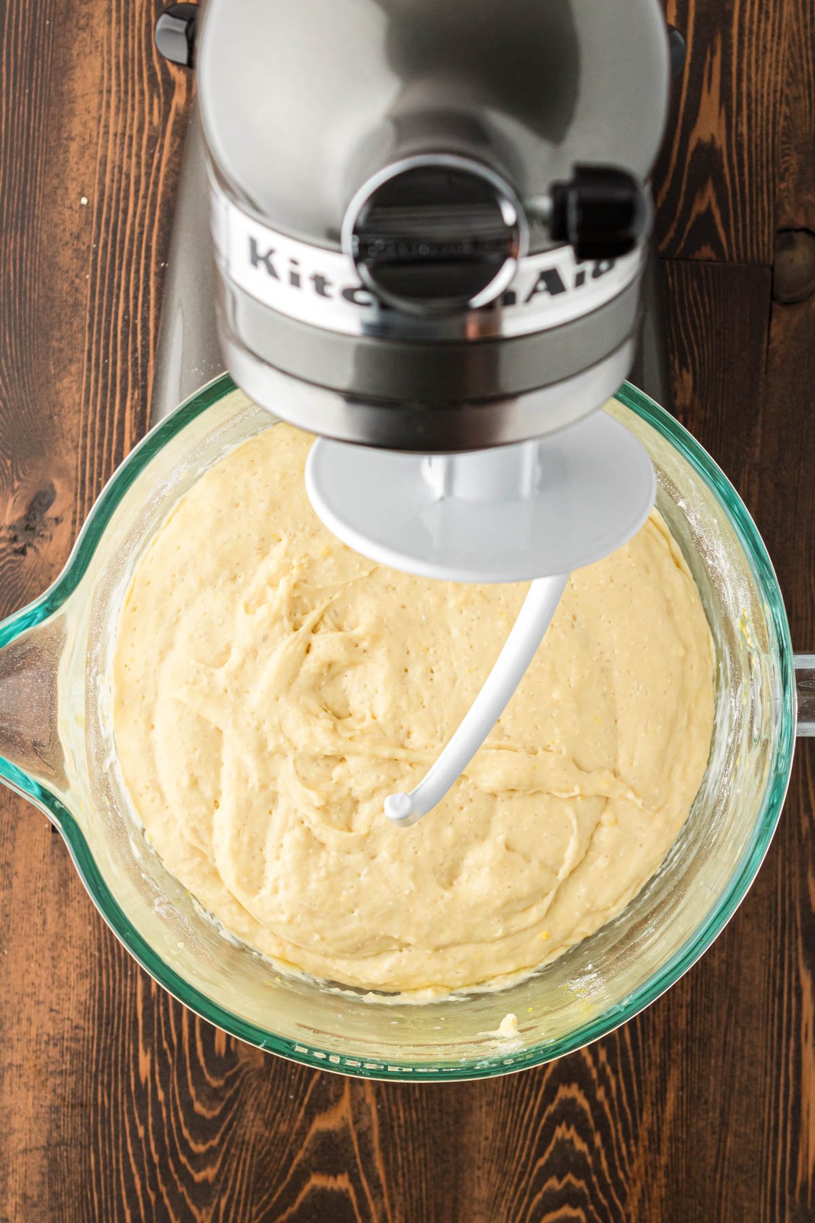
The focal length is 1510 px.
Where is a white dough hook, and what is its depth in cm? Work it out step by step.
Pixel: (489, 539)
Edges: (386, 814), (599, 411)
Apparent size = √((599 - 386)² + (814 - 411)²) = 456 px
Real size ≈ 11.6 cm
Depth = focal length · real size / apparent size = 1510 · 11.6 / 456 = 38.4 cm
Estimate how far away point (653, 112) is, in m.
0.330
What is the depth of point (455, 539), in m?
0.378
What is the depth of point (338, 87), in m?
0.313
